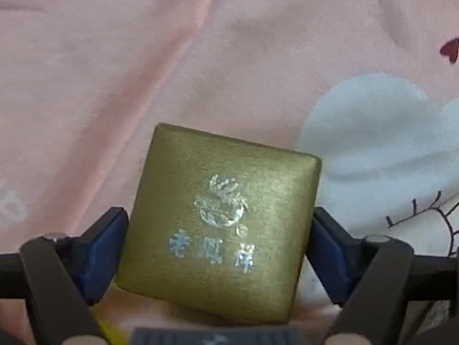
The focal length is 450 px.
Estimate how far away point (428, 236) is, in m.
0.188
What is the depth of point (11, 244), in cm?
18.8
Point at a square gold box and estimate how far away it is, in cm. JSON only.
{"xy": [218, 221], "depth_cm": 13.0}
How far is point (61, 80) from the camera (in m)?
0.200
